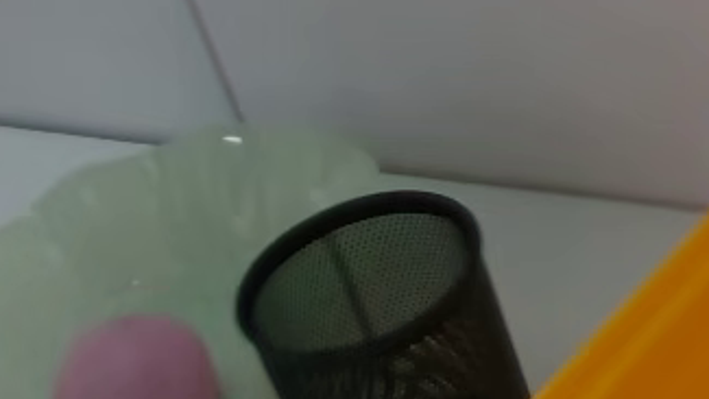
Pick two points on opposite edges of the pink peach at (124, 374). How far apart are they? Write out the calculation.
Real span ~ 6.2 cm
Edge pixels: (54, 394), (207, 351)
Span in pixels = sqrt((207 - 54)**2 + (394 - 351)**2) = 159 px
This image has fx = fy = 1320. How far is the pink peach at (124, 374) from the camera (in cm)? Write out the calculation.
Distance from the camera = focal length * real span / span in pixels = 1320 * 6.2 / 159 = 51.5 cm
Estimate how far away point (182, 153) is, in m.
0.653
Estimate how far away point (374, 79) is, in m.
0.639
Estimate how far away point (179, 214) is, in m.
0.650
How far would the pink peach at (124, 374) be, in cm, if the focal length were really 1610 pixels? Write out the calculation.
Distance from the camera = focal length * real span / span in pixels = 1610 * 6.2 / 159 = 62.8 cm
